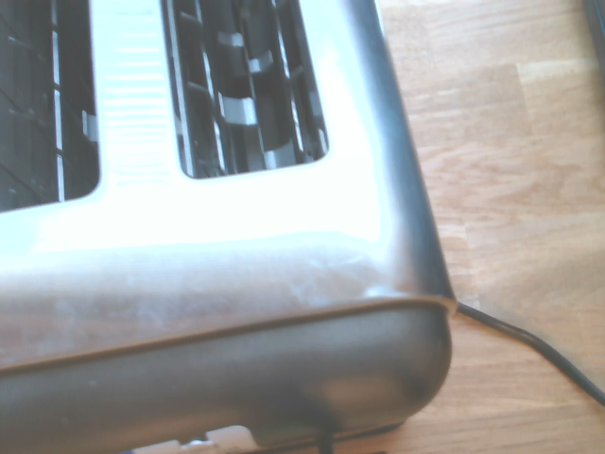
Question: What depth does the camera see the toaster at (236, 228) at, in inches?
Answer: Roughly 5.3 in

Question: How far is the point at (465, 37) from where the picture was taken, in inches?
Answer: Roughly 14.6 in

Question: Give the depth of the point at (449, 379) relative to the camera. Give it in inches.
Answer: Roughly 11.7 in

